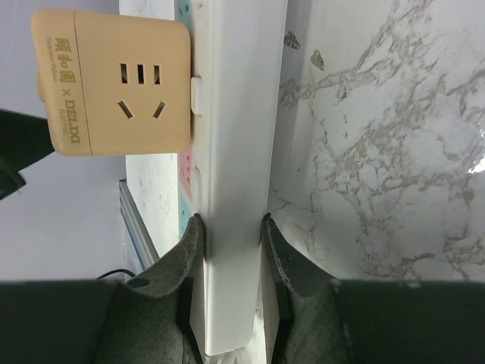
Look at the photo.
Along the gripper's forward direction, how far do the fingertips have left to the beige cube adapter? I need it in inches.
roughly 1.0 inches
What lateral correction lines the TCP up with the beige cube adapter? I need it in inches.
left 1.9 inches
